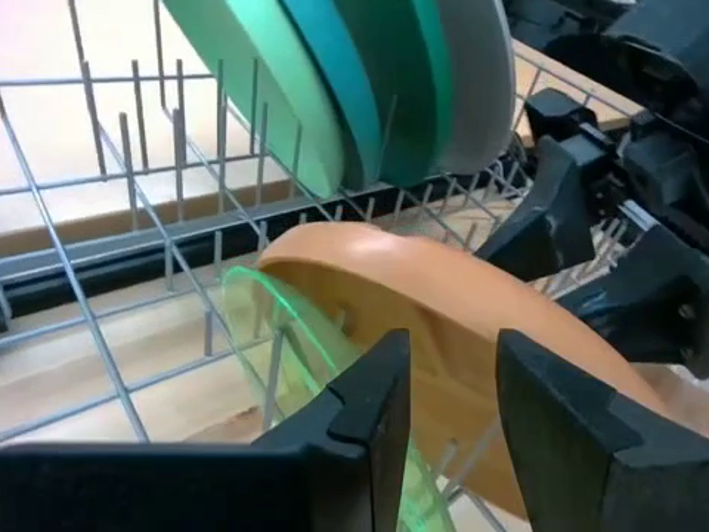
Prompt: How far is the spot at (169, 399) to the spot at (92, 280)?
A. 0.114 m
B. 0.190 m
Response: A

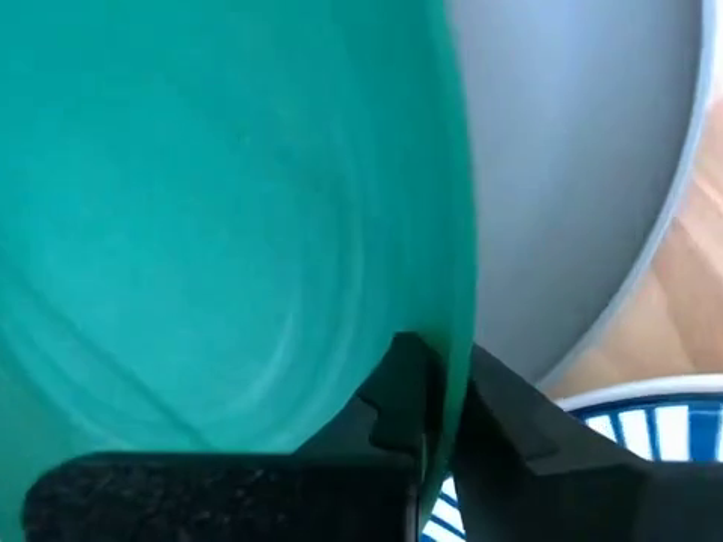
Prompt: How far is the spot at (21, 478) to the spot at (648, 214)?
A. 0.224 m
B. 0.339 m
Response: A

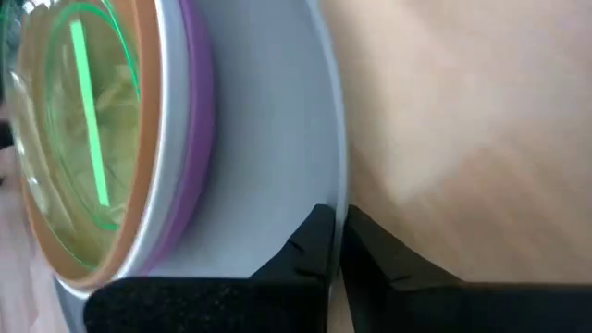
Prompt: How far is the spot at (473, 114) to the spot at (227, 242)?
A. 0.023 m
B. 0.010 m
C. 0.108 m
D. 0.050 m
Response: C

